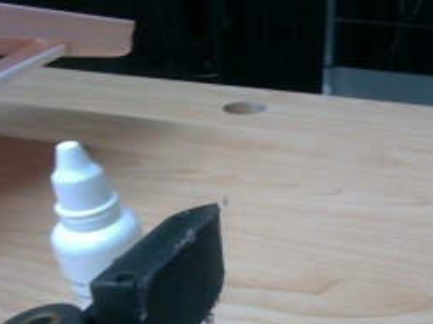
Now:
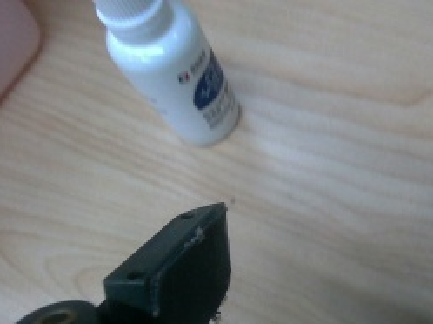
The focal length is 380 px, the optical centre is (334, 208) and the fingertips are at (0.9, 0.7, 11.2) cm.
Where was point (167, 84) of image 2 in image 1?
[98, 266]
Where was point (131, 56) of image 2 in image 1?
[73, 240]
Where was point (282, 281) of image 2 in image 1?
out of view
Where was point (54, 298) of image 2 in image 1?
out of view
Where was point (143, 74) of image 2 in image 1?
[78, 255]
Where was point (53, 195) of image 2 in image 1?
out of view
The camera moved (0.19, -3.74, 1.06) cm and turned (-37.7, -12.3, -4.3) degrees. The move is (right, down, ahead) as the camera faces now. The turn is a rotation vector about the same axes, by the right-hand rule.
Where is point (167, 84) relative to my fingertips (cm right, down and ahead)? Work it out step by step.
Same point in image 1: (98, 266)
Lens distortion: small
With the camera's turn undone = (98, 266) rotated by (37.7, 12.3, 4.3) degrees = (184, -12)
Parallax in y = -12 − 84 = -96 px
Pixels from centre = -12 − 208 = -220 px
Depth = (focal length × move down − pixels from centre × move ahead) / parallax = (380 × (-3.74) − (-220) × 1.06) / (-96) = (-1421.2 − (-233.2)) / (-96) = -1188 / (-96) = 12.4 cm
Right of the camera = (x − centre x) × depth / focal length = (167 − 334) × 12.4 / 380 = -5.4 cm
Down from the camera = (y − centre y) × depth / focal length = (84 − 208) × 12.4 / 380 = -4.0 cm
From the fingertips = (right, down, depth) − fingertips = (-5.4, -4.0, 12.4) − (0.9, 0.7, 11.2) = (-6.3, -4.7, 1.2) cm
Between the fingers? no
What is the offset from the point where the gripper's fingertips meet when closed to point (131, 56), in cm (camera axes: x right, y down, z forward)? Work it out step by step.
Same point in image 1: (73, 240)
Lens distortion: small
With the camera's turn undone = (73, 240) rotated by (37.7, 12.3, 4.3) degrees = (153, -45)
Parallax in y = -45 − 56 = -101 px
Pixels from centre = -45 − 208 = -253 px
Depth = (focal length × move down − pixels from centre × move ahead) / parallax = (380 × (-3.74) − (-253) × 1.06) / (-101) = (-1421.2 − (-268.18)) / (-101) = -1153.02 / (-101) = 11.4 cm
Right of the camera = (x − centre x) × depth / focal length = (131 − 334) × 11.4 / 380 = -6.1 cm
Down from the camera = (y − centre y) × depth / focal length = (56 − 208) × 11.4 / 380 = -4.6 cm
From the fingertips = (right, down, depth) − fingertips = (-6.1, -4.6, 11.4) − (0.9, 0.7, 11.2) = (-7.0, -5.3, 0.2) cm
Between the fingers? no
